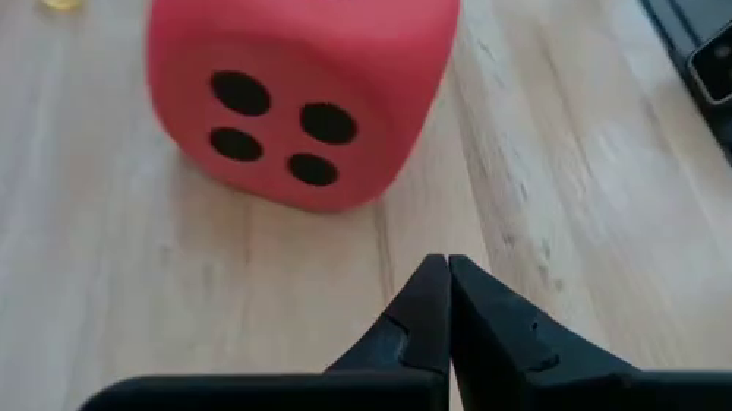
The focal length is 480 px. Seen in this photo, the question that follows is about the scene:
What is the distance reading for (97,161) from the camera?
0.17 metres

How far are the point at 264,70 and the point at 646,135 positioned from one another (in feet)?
0.76

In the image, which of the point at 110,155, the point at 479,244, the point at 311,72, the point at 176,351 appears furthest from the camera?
the point at 479,244

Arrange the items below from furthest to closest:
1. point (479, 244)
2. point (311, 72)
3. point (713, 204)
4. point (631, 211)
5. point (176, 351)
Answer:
point (713, 204), point (631, 211), point (479, 244), point (176, 351), point (311, 72)

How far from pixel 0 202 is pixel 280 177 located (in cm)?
8.5

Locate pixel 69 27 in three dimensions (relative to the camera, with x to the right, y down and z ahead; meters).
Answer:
(-0.117, -0.071, 0.194)

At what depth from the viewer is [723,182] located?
258 millimetres

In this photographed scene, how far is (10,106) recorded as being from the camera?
0.17 m

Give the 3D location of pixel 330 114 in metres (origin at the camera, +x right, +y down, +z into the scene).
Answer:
(-0.010, -0.025, 0.132)

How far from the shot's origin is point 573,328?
18.6 cm

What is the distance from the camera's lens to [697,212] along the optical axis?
23.9 centimetres

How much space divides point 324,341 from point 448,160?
9.8 cm

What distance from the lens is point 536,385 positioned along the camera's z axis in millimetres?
54

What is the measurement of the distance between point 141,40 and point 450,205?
145 mm

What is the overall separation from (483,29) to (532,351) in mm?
242

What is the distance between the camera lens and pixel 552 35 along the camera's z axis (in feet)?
0.93

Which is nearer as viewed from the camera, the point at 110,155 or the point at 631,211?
the point at 110,155

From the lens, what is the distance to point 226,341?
15.2 cm

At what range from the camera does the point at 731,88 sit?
0.872 ft

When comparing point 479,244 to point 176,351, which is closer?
point 176,351

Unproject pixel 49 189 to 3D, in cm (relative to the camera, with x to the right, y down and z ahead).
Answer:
(-10.3, -0.5, 16.1)

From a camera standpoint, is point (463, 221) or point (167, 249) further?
point (463, 221)

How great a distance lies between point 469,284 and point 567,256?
13.4 cm
